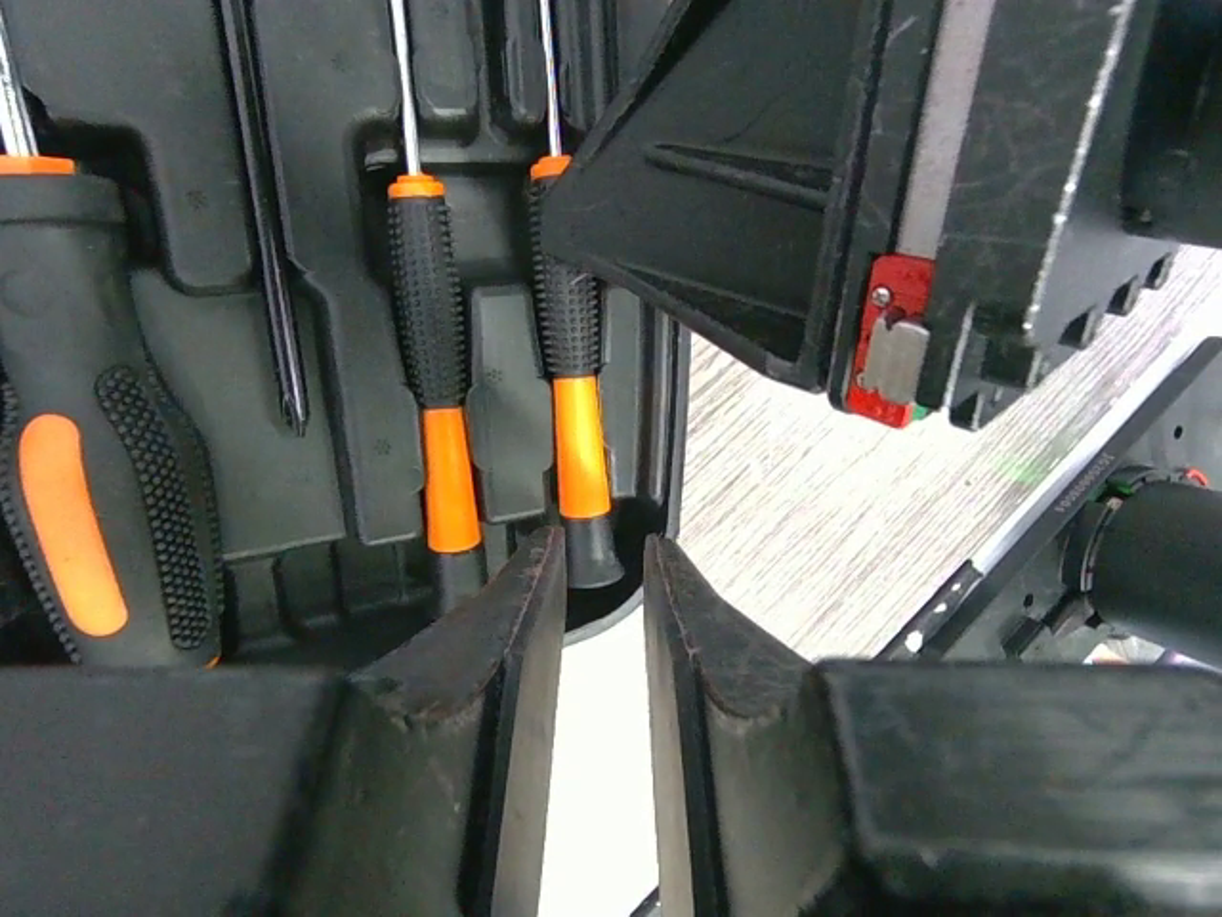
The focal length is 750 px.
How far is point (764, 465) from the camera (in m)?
0.230
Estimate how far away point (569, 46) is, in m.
0.151
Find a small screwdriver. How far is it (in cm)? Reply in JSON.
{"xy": [566, 295], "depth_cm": 15.9}
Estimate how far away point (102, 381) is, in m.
0.126
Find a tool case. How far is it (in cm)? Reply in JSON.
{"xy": [125, 77], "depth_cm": 12.1}
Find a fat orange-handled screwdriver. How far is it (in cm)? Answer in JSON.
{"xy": [430, 310], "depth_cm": 15.0}
